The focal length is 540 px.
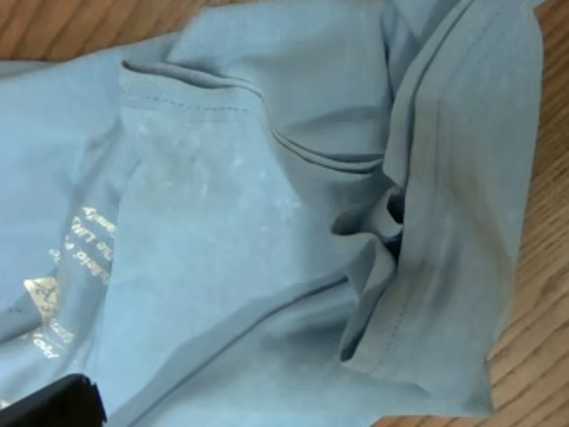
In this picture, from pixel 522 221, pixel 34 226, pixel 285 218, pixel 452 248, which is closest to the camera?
pixel 452 248

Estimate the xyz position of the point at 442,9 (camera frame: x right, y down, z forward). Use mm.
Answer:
(57, -73, 187)

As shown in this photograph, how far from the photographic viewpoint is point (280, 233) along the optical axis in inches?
9.33

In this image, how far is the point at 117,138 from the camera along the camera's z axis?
238 mm

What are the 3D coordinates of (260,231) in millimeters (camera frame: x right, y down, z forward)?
(-10, 8, 239)

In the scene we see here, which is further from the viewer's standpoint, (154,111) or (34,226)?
(34,226)

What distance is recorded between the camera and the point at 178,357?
0.27 meters

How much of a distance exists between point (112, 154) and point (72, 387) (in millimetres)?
163

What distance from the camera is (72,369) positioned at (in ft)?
0.93

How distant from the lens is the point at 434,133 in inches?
7.47

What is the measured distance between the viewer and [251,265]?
0.24 metres

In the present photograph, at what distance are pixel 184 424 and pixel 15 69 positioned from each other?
18.0 cm

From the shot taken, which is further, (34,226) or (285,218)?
(34,226)

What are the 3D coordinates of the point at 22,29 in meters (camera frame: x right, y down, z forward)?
(-0.104, -0.074, 0.231)

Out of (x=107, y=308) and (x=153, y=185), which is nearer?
(x=153, y=185)

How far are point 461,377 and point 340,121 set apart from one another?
0.11m

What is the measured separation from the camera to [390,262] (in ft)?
0.59

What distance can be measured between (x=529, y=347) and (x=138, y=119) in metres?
0.19

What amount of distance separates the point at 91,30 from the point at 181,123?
50 mm

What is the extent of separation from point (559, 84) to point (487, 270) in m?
0.08

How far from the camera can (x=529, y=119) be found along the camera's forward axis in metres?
0.19

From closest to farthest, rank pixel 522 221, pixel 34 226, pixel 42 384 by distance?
pixel 522 221 → pixel 34 226 → pixel 42 384

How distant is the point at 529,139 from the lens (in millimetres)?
194
